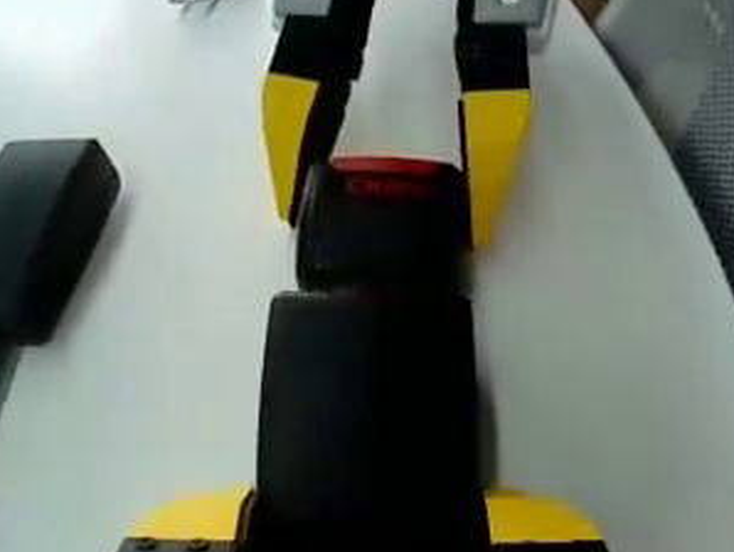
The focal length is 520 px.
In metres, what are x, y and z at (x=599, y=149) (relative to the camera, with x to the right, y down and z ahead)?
(0.098, -0.052, 0.197)

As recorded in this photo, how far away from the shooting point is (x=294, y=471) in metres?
0.101

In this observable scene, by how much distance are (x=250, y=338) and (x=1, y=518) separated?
9.9 cm

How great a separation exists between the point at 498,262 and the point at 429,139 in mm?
62

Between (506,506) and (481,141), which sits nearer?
(506,506)

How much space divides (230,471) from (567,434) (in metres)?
0.092

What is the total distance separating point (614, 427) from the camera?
13.3cm

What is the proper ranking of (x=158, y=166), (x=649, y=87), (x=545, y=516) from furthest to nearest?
(x=649, y=87) > (x=158, y=166) > (x=545, y=516)

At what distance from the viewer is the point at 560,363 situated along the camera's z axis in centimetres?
14.5

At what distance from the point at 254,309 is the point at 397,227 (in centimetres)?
5.0

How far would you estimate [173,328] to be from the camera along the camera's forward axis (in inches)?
5.99

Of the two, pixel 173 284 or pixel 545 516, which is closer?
pixel 545 516

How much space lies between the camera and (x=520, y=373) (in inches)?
5.67

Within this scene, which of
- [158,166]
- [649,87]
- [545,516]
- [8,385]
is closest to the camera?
[545,516]

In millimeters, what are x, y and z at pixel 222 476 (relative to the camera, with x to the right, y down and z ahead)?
(-38, 54, 127)

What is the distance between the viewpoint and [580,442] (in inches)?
5.18

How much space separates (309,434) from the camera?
0.104 metres

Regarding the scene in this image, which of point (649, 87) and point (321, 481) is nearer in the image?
point (321, 481)

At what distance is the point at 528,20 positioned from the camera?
0.146m

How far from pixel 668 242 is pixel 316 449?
147mm

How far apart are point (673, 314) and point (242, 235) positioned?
0.488ft

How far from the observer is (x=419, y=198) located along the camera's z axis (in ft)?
0.496

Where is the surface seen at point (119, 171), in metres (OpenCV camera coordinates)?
(-0.101, -0.041, 0.192)
